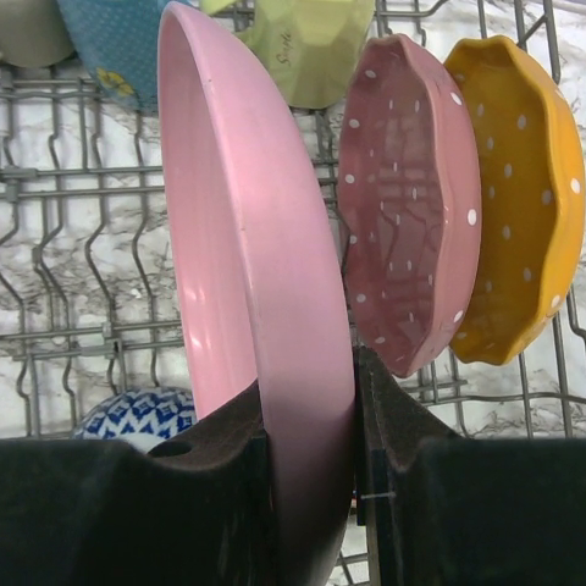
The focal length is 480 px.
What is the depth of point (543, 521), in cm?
3.0
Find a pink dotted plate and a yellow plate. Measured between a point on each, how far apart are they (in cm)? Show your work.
Pink dotted plate: at (409, 189), depth ≈ 26.9 cm
Yellow plate: at (534, 182), depth ≈ 24.5 cm
Offset across the image ≈ 6.1 cm
Depth offset = 26.9 - 24.5 = 2.4 cm
Straight-line distance = √(offset across the image² + depth offset²) = √(6.1² + 2.4²) = 6.6 cm
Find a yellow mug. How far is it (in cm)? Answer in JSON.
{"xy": [308, 42], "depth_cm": 29.6}
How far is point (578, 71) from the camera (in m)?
0.44
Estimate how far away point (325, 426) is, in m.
0.09
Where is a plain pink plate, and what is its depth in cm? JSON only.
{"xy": [256, 267], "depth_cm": 8.4}
